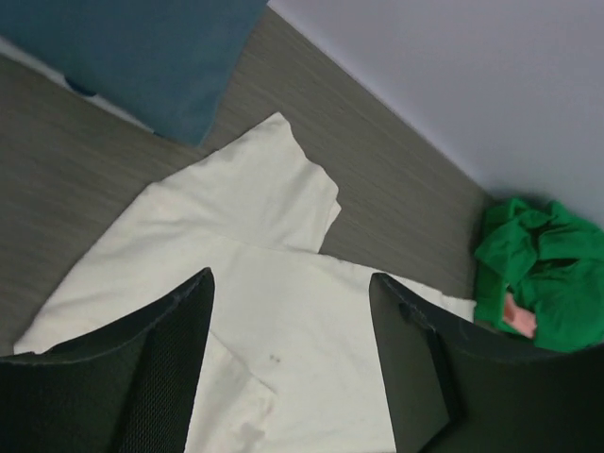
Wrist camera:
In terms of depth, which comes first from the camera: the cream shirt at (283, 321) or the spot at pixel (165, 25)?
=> The spot at pixel (165, 25).
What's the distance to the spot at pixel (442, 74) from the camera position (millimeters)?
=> Around 532mm.
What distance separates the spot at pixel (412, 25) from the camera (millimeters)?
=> Around 473mm.
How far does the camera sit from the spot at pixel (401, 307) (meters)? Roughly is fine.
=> Around 0.10m.
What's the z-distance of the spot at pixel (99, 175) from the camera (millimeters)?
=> Around 367mm.
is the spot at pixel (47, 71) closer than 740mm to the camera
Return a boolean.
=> True
